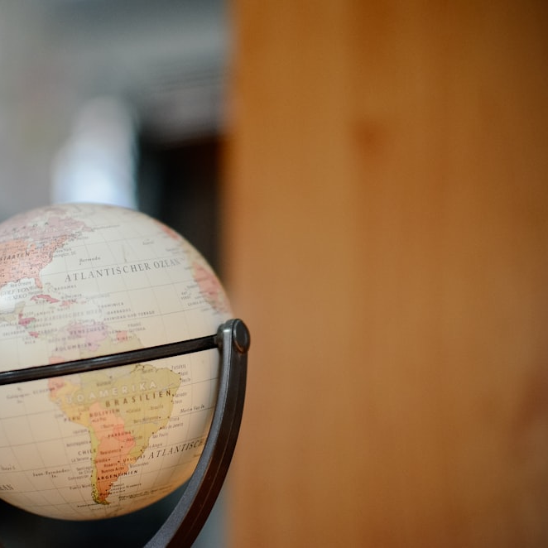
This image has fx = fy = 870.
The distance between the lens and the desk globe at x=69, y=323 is 0.309 m.
